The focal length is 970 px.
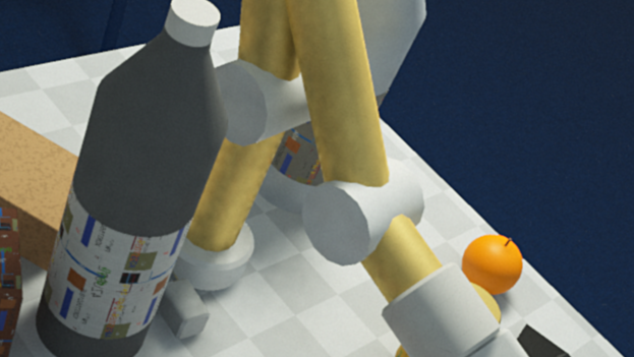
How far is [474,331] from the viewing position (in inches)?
27.00

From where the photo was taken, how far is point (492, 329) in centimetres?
69.4

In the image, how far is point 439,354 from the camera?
686mm

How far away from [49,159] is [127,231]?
208mm

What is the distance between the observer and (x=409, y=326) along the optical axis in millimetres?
695

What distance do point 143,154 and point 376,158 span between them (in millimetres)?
183

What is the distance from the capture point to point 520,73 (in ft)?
9.053

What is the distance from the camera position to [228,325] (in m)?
0.831

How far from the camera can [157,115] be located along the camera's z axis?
59.9 cm

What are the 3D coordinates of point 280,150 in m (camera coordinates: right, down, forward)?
(-0.035, -0.027, 0.929)

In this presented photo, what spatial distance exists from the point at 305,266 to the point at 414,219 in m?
0.201

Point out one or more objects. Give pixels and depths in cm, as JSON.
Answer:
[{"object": "bottle", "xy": [134, 192], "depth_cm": 62.7}, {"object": "plug", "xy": [182, 308], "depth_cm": 79.0}]

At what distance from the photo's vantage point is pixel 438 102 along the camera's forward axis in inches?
98.19

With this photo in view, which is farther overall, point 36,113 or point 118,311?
point 36,113

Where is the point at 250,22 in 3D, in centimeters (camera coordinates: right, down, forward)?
(-4.8, -11.3, 71.0)

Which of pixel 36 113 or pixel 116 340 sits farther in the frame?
pixel 36 113

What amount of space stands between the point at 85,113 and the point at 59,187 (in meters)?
0.172
